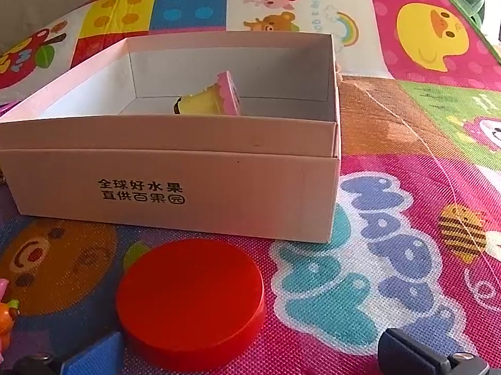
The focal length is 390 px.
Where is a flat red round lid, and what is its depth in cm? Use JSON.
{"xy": [191, 299], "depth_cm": 15.6}
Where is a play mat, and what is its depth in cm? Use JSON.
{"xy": [428, 304], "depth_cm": 16.6}
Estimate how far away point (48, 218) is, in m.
0.226
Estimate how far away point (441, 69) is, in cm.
43.6
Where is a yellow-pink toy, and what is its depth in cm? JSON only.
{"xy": [211, 99], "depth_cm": 24.5}
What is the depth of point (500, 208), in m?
0.221
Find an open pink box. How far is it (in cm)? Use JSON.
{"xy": [172, 194], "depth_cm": 19.4}
